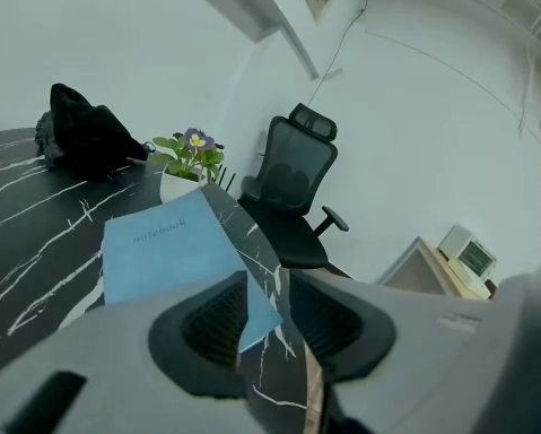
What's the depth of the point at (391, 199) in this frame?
About 1.216 m.
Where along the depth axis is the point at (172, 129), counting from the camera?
About 0.670 m.
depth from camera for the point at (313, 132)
About 1.050 m.
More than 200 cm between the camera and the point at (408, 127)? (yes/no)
No.
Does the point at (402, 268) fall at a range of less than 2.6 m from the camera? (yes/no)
Yes.
